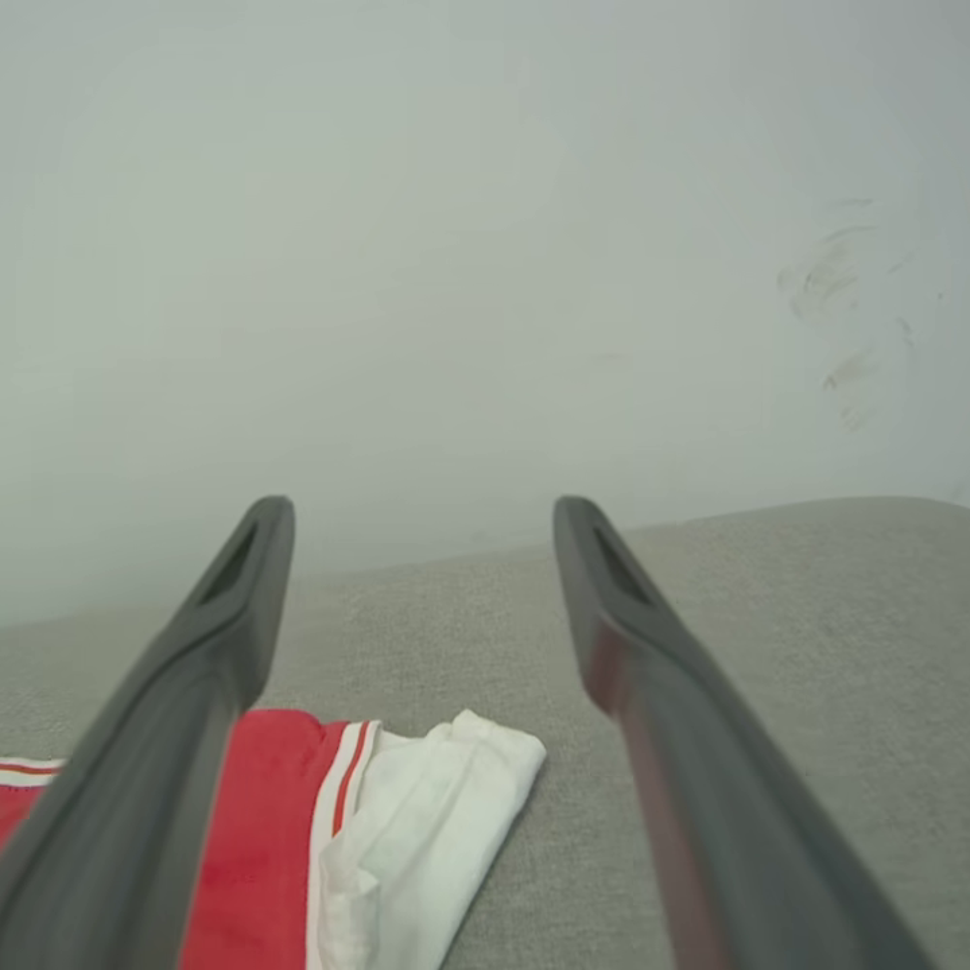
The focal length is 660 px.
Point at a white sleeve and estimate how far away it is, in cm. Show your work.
Pixel: (408, 857)
Opposite edges: (350, 815), (483, 878)
Apparent span = √((483 - 350)² + (878 - 815)²) = 147 px
Physical span ≈ 5.6 cm
Distance = focal length · physical span / apparent span = 660 · 5.6 / 147 = 25.1 cm
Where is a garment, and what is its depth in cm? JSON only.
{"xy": [367, 813], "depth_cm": 25.6}
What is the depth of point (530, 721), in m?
0.298
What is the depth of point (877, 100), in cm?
50.0
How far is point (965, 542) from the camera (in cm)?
37.7
